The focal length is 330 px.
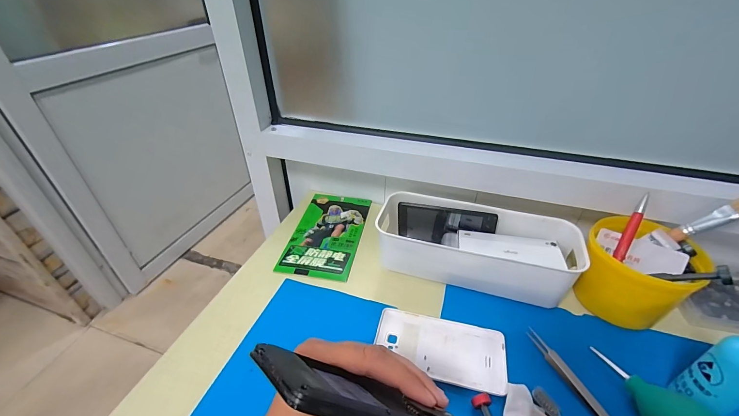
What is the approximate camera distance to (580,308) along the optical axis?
40.7cm

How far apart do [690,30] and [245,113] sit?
96.5 cm

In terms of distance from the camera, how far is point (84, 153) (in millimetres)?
1079

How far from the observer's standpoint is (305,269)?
1.503 ft

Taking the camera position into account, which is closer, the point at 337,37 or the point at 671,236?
the point at 671,236

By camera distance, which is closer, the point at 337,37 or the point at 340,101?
the point at 337,37

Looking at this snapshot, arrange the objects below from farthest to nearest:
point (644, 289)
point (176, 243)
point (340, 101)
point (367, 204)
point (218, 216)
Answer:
point (218, 216) → point (176, 243) → point (340, 101) → point (367, 204) → point (644, 289)

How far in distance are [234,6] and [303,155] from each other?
0.770 feet

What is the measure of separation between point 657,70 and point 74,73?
5.332 feet

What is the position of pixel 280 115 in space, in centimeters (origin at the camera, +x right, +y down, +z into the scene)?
(-15.2, -15.7, 55.3)

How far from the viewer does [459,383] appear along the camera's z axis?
0.336 meters

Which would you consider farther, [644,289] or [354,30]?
[354,30]

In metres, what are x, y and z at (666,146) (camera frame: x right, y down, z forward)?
(0.745, -0.153, 0.821)

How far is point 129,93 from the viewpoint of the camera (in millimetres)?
1162

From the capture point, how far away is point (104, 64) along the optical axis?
1072mm

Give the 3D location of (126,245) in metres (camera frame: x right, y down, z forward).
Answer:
(-0.944, 0.145, 1.261)

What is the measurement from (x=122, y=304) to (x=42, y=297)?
24.5cm

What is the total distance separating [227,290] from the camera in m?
0.427

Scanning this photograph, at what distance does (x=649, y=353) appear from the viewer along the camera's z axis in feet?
1.192

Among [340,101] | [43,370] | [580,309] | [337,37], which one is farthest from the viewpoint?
[43,370]

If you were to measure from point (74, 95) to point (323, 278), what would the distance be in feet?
3.707

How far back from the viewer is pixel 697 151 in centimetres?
77.3

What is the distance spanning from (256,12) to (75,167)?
1.020 meters
